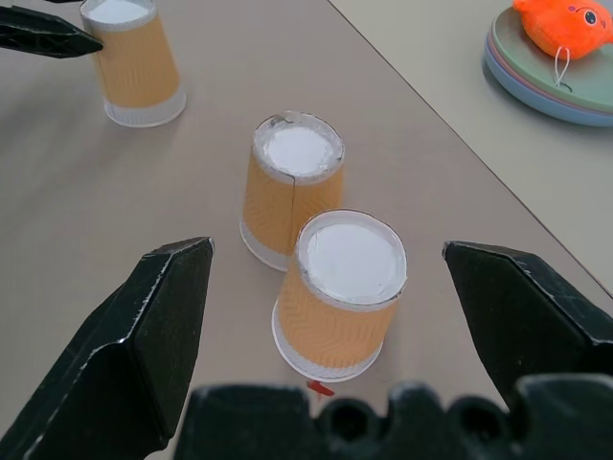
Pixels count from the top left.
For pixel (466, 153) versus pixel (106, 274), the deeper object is pixel (466, 153).
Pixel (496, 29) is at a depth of 16.3 in.
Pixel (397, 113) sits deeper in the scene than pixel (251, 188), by 5.0 in.
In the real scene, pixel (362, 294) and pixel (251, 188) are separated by 4.1 in, point to point.
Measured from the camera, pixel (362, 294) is 6.8 in away.
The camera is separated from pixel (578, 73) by 15.4 in.
